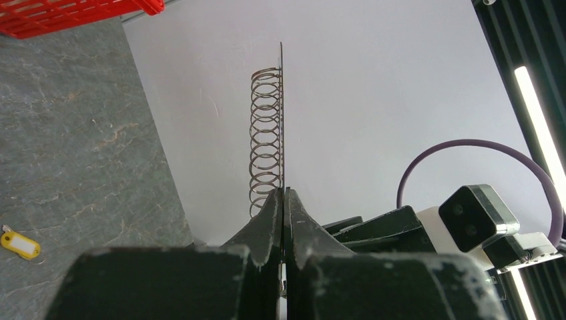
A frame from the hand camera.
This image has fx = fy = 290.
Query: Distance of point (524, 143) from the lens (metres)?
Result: 0.760 m
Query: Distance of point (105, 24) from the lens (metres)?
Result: 0.729 m
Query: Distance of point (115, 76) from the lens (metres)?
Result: 0.696 m
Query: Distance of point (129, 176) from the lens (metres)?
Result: 0.618 m
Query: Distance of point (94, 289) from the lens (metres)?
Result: 0.031 m
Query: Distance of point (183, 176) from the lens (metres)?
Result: 0.840 m
